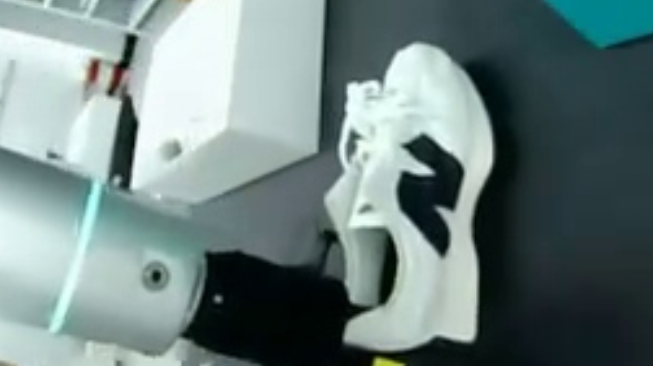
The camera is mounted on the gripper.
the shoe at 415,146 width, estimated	12.6 cm
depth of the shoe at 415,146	45.6 cm
